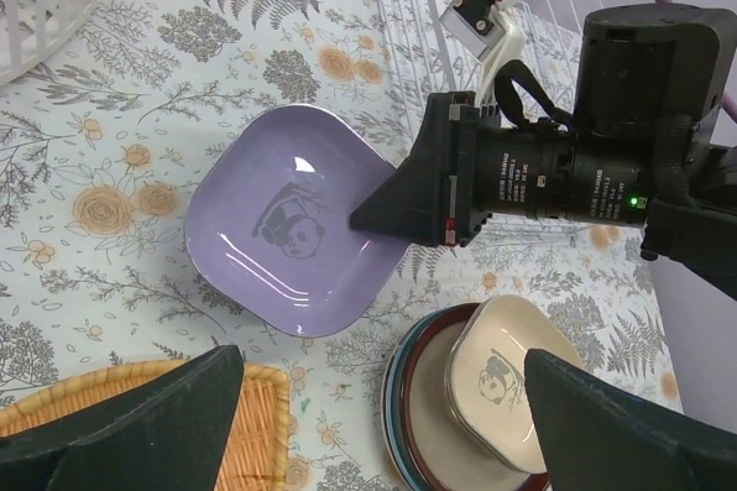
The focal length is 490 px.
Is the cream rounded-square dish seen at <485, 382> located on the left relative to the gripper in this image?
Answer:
No
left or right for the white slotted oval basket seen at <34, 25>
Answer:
Left
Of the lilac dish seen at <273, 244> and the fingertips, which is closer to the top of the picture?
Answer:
The lilac dish seen at <273, 244>
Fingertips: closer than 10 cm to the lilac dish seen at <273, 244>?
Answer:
No
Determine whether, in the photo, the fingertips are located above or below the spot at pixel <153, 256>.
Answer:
Below
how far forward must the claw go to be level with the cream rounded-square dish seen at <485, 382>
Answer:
15.5 cm
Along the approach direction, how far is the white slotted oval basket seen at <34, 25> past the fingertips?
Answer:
29.2 cm
